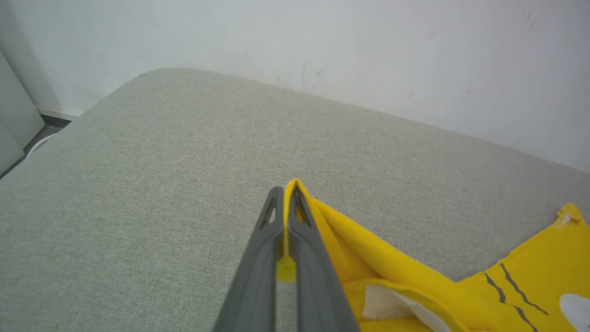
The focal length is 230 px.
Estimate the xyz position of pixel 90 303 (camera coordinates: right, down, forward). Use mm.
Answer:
(-131, 93, 139)

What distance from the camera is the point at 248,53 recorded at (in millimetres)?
534

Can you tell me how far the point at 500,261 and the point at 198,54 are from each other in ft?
2.16

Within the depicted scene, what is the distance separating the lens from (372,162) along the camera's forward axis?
0.28m

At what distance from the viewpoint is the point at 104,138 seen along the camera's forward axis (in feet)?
0.80

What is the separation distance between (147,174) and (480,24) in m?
0.62

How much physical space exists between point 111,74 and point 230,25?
39.5cm

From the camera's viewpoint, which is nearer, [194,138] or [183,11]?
[194,138]

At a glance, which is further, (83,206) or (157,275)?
(83,206)

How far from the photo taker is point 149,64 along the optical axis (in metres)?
0.58

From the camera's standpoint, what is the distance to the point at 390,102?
1.873 feet

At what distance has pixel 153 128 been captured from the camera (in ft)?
0.87

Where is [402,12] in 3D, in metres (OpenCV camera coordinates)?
(0.215, -0.291, 0.433)

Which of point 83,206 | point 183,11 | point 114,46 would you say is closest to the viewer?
point 83,206

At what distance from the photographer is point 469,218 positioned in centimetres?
23.9

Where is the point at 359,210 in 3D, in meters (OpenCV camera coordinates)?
(0.065, 0.050, 0.221)

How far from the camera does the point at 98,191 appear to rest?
0.640ft

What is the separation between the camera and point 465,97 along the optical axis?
53.7cm

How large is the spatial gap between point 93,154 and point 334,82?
19.13 inches

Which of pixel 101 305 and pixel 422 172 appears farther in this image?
pixel 422 172

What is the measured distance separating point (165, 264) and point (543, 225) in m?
0.40

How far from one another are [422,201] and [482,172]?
14.3 centimetres

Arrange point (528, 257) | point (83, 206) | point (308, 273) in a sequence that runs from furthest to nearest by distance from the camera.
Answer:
point (528, 257), point (83, 206), point (308, 273)
